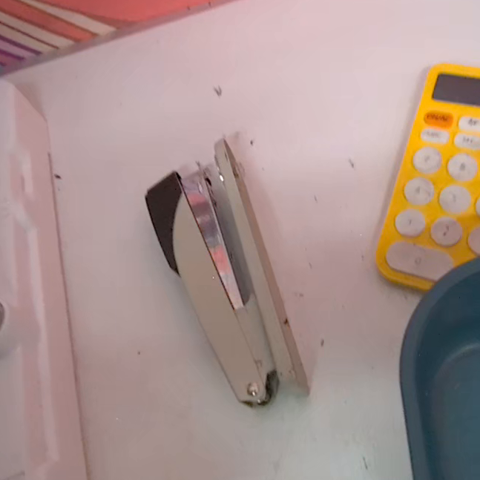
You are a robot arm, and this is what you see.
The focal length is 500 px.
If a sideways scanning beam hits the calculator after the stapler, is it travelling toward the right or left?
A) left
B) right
B
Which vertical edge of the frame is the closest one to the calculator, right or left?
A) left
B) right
B
